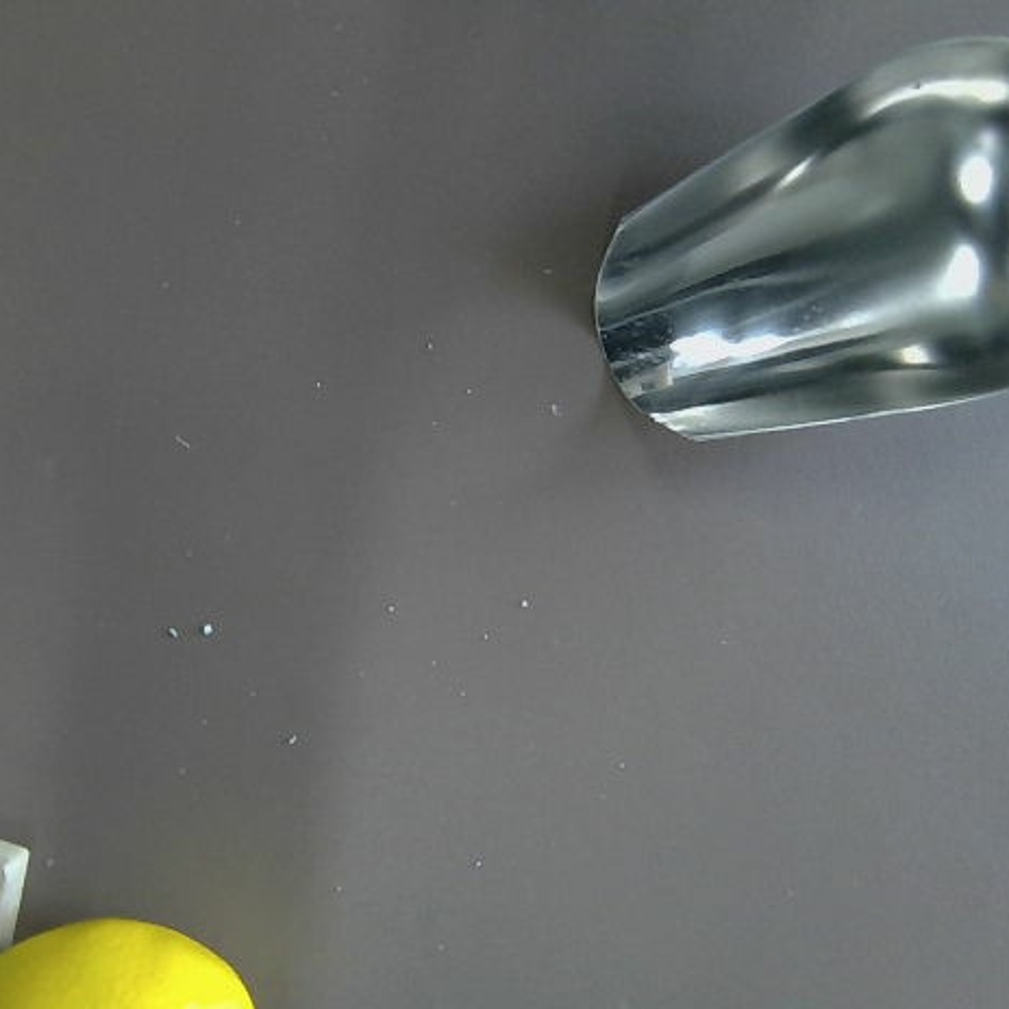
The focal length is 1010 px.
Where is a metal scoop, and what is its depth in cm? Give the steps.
Pixel: (875, 244)
Edges: (802, 110), (956, 400)
Apparent size = √((956 − 802)² + (400 − 110)²) = 328 px
Real size ≈ 9.6 cm
Depth = focal length × real size ÷ apparent size = 1010 × 9.6 ÷ 328 = 29.6 cm
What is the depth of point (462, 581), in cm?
32.6
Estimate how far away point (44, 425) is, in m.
0.324
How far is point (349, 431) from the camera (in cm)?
32.3
